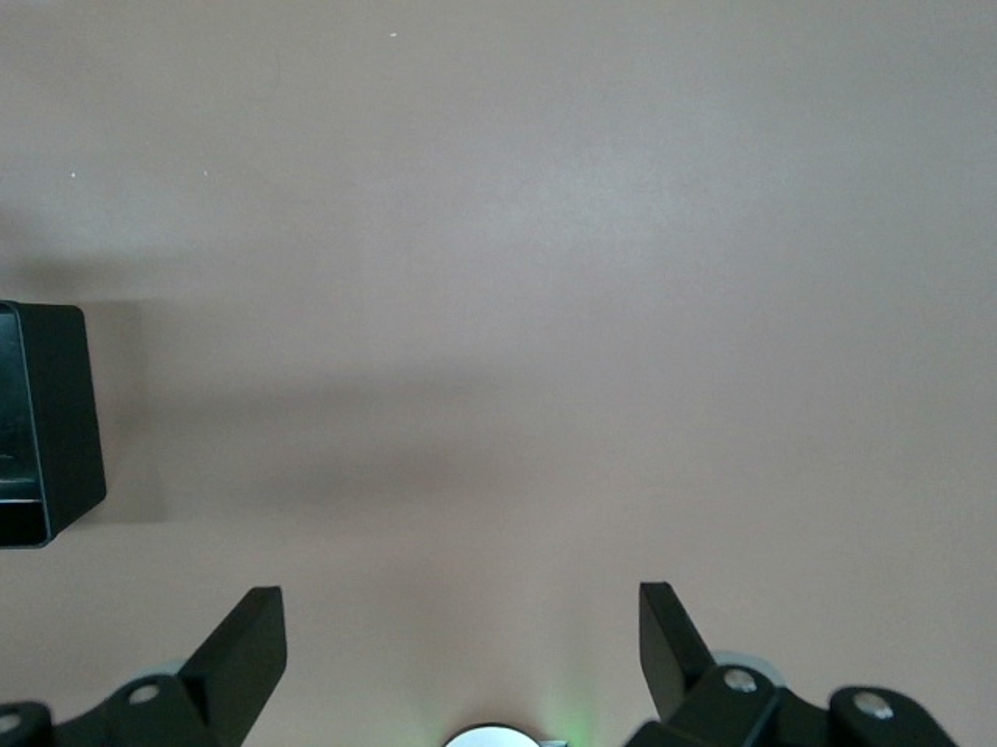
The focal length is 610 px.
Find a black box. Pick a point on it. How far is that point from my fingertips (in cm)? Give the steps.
Where the fingertips would meet: pixel (462, 595), depth ≈ 16.4 cm
Black box: pixel (50, 436), depth ≈ 58.1 cm
Ahead = object depth − fingertip depth = 58.1 − 16.4 = 41.7 cm
Right of the fingertips ≈ -42.9 cm
Down from the fingertips ≈ -0.1 cm
Straight-line distance = √(ahead² + right² + down²) = √(41.7² + (-42.9)² + (-0.1)²) = 59.8 cm
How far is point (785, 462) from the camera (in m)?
0.677
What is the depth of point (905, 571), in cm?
69.7
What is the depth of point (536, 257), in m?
0.641
